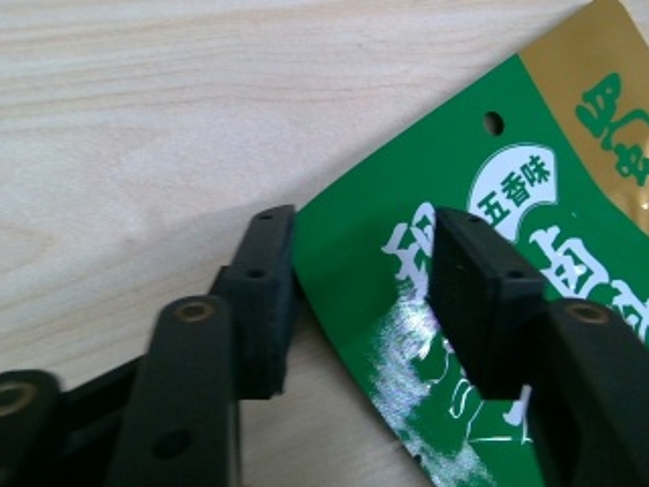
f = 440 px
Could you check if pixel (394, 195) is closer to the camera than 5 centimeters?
no
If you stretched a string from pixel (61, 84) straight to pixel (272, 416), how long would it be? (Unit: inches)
4.0 inches
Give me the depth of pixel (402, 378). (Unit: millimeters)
111 millimeters
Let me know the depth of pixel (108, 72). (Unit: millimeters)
118 millimeters
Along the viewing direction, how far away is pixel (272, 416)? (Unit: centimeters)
10.9 centimeters
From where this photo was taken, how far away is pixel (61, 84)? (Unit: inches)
4.5 inches
